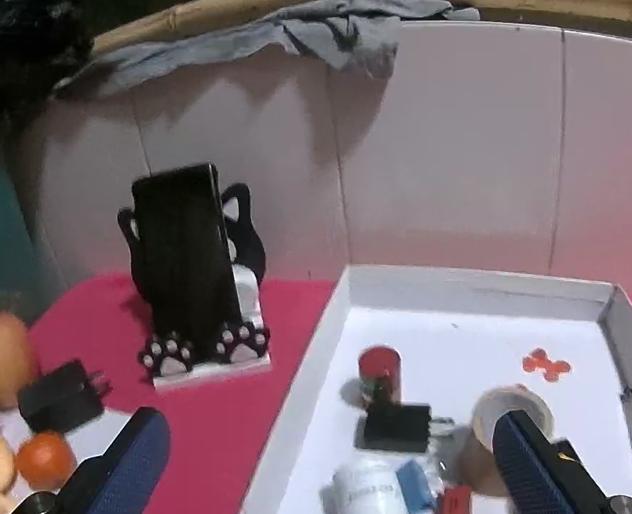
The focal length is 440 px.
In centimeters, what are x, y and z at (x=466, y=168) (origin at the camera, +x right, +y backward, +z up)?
(12.7, -35.5, 7.7)

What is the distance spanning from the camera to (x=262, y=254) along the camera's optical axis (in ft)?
1.306

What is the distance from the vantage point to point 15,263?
1.364 feet

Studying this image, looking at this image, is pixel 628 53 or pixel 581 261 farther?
pixel 581 261

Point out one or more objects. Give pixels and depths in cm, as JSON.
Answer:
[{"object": "cat-shaped stand", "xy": [247, 346], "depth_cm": 32.9}, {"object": "black charger", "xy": [396, 427], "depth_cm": 25.3}, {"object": "black phone", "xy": [184, 256], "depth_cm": 34.4}, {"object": "red canister", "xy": [379, 370], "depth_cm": 27.1}, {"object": "white tray", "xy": [302, 406], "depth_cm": 27.6}]

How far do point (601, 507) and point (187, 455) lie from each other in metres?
0.271

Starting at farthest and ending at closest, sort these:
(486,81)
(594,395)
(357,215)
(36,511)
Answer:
(357,215)
(486,81)
(594,395)
(36,511)

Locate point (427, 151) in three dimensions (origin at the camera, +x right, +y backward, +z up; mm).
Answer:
(93, -357, 90)

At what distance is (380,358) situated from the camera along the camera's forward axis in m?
0.280

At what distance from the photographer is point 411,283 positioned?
1.224 feet

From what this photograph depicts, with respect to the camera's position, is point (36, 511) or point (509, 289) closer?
point (36, 511)

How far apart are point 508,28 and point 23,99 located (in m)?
0.490

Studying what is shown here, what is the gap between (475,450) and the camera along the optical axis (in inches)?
8.31

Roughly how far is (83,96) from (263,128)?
0.203 metres

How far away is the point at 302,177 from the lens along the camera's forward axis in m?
0.393

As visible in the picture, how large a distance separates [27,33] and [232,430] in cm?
39.5

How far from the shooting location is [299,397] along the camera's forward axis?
27.5 centimetres

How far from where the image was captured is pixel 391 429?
25.4cm
